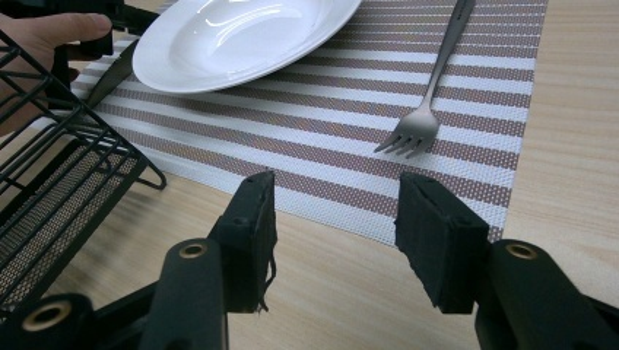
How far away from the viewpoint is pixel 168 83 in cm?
23.5

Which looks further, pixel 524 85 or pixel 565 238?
pixel 524 85

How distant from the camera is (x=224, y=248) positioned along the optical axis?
7.2cm

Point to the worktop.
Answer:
[351,285]

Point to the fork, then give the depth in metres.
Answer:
[427,95], 0.199 metres

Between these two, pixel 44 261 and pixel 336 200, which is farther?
pixel 44 261

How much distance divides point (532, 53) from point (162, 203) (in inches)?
10.24

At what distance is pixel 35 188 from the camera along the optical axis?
22.0 centimetres

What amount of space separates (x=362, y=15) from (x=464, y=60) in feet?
0.37

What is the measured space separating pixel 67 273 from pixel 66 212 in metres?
0.05

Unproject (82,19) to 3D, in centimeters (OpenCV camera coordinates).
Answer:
(-19.1, -13.1, 26.6)

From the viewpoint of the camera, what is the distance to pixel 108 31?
0.928ft

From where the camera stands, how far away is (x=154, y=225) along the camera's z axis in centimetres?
20.2

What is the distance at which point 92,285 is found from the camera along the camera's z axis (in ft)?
0.61

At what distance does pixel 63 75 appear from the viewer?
0.30m

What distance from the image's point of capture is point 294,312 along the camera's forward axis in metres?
0.15

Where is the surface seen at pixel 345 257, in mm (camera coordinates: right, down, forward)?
(18, 41, 156)

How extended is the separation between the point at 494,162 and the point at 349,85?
11.1 centimetres

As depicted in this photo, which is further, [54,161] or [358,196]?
[54,161]
